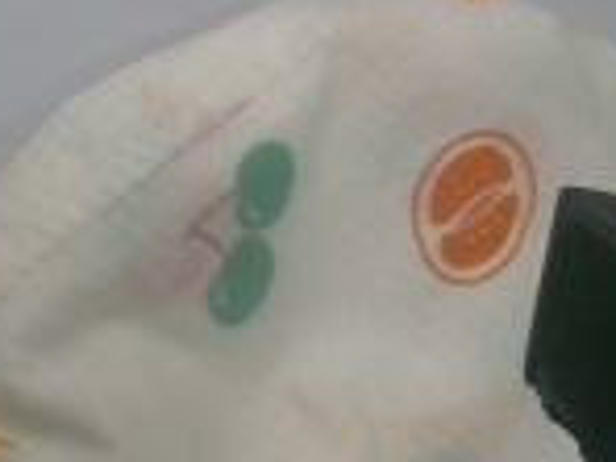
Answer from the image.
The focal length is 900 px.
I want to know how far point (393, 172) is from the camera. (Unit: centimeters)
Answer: 17.4 centimeters
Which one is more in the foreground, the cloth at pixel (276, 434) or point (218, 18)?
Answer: the cloth at pixel (276, 434)
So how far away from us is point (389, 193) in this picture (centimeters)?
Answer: 17.3 centimeters
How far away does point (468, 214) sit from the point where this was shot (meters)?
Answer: 0.179 meters
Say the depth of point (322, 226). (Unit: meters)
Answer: 0.168 meters
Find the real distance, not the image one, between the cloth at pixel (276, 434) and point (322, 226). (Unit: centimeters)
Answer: 3.9 centimeters
